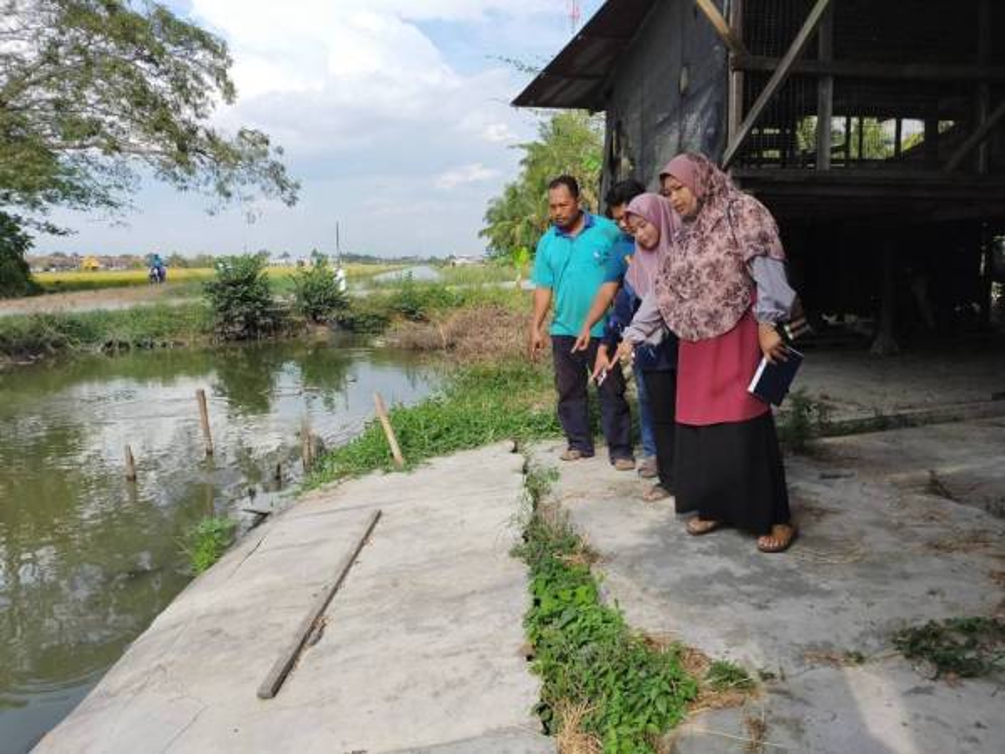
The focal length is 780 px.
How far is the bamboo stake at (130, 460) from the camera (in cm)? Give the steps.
Edges: (128, 445), (132, 481)
Real size ≈ 40.6 cm
Size in pixels = √((132 - 128)² + (481 - 445)²) = 36 px
Distance = focal length × real size / size in pixels = 780 × 40.6 / 36 = 879.7 cm
